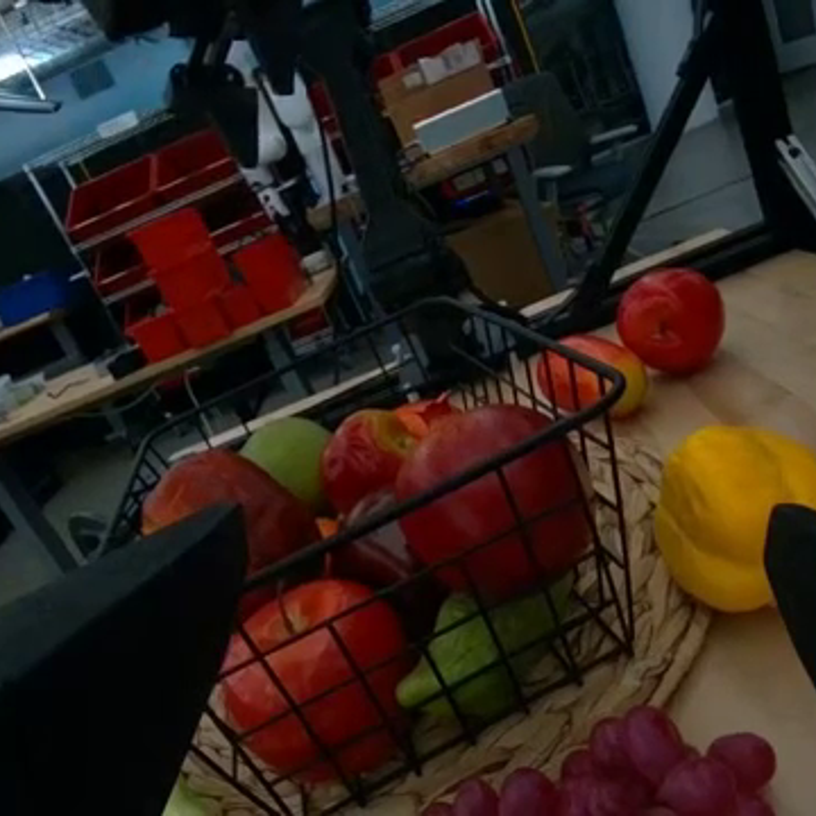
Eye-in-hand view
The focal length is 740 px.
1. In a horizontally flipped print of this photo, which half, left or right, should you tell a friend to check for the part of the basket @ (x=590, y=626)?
left
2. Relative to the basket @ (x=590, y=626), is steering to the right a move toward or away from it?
toward
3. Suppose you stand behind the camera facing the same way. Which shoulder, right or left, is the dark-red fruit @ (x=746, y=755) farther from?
left
